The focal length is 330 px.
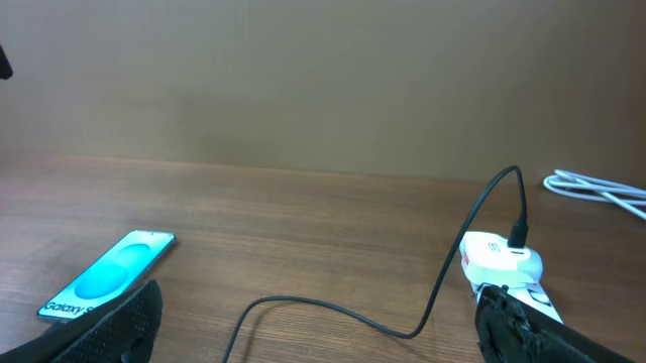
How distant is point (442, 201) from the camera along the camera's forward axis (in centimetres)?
54.1

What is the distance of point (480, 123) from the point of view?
57.0 centimetres

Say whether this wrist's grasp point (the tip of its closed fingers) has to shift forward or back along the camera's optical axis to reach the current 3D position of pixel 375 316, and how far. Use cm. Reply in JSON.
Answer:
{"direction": "forward", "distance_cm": 22.8}

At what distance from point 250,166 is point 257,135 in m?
0.067

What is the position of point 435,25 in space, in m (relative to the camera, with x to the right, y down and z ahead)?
(0.183, -0.245, 0.514)

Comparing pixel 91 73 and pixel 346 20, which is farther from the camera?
pixel 91 73

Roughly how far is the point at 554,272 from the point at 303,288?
296 millimetres

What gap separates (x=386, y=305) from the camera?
336mm

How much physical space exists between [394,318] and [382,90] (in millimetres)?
385

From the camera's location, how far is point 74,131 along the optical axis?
2.286 feet

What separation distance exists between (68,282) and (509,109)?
0.674 metres

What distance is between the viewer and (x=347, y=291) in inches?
13.87

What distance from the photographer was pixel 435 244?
1.418 feet

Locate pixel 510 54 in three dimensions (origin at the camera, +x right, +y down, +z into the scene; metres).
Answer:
(0.303, -0.200, 0.517)

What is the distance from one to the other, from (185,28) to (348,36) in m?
0.288

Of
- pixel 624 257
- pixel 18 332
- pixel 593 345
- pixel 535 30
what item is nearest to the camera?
pixel 593 345

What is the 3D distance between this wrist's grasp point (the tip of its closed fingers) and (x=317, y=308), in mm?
255

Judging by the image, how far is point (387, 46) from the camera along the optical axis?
0.538 metres

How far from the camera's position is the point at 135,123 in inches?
26.24

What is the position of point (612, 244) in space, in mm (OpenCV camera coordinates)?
(392, 86, 434)

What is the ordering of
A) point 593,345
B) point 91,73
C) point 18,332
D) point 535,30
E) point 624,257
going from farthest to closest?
point 91,73, point 535,30, point 624,257, point 18,332, point 593,345

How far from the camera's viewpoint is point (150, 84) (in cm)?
62.6

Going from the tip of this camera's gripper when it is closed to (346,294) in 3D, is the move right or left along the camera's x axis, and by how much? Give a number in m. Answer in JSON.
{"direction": "right", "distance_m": 0.029}

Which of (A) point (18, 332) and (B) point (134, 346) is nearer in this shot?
(B) point (134, 346)

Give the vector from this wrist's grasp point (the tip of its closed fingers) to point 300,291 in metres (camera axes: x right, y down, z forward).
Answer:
(-0.021, 0.085, 0.257)

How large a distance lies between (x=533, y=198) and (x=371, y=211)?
11.25 inches

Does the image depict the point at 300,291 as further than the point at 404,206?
No
